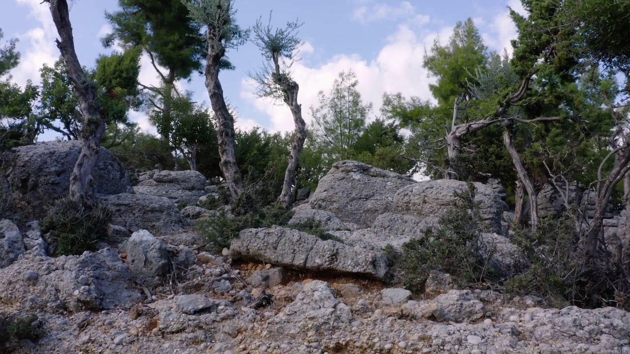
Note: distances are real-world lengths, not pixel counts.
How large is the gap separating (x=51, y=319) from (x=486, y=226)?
246 inches

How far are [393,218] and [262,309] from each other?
3.85 m

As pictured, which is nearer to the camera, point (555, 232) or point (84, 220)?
point (555, 232)

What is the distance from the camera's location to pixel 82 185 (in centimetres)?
857

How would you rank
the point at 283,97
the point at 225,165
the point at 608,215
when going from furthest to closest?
the point at 608,215 → the point at 283,97 → the point at 225,165

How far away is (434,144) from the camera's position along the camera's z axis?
21.2 meters

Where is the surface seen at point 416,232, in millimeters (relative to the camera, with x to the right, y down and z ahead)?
(1516, 826, 8852)

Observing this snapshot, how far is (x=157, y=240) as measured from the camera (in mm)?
7023

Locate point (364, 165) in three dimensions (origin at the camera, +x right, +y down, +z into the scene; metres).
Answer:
(1.05, -0.23, 12.43)

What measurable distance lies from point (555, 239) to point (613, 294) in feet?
2.56

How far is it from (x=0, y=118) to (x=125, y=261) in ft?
44.4

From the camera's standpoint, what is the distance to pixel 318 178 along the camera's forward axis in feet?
72.0

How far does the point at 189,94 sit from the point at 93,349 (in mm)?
22600

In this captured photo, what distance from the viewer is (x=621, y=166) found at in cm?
656

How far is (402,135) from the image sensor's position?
86.1ft

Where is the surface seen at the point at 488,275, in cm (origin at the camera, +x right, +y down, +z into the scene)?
(186, 106, 636)

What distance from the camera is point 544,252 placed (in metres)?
6.30

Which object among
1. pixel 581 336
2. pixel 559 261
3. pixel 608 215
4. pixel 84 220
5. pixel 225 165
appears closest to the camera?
pixel 581 336

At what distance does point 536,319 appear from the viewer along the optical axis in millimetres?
5109

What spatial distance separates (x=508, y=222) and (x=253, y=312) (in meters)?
12.4

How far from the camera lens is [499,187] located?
21203 mm

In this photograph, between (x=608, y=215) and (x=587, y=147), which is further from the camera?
(x=608, y=215)

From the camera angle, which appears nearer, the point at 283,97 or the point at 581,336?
the point at 581,336
